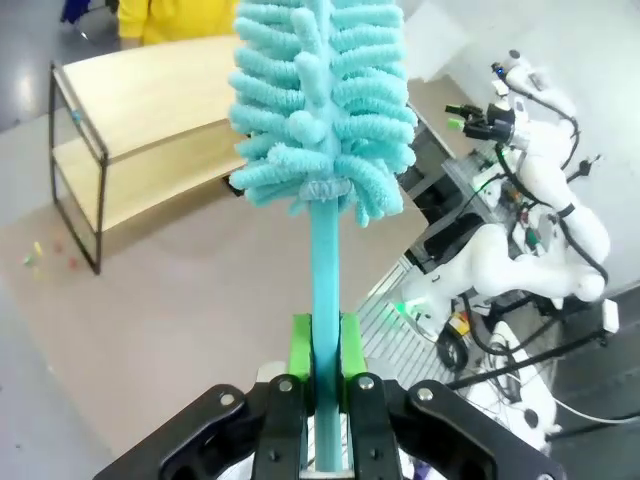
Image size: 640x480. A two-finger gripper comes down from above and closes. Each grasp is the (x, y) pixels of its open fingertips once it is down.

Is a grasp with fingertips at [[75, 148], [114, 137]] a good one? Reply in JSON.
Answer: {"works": true}

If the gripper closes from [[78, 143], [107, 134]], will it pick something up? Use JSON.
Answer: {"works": true}

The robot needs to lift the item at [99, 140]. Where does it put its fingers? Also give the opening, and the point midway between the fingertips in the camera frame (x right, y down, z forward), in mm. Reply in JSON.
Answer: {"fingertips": [[77, 134], [100, 127]], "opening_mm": 33, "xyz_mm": [-286, -141, 366]}

